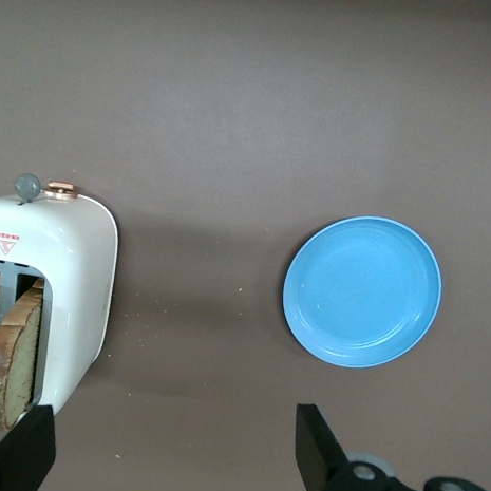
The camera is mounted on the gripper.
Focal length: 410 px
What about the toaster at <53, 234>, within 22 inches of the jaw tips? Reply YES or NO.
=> YES
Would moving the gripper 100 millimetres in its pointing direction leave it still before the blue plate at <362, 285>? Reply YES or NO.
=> YES
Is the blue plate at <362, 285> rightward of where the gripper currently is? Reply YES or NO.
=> YES
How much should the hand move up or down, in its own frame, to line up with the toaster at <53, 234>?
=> 2.6 inches up
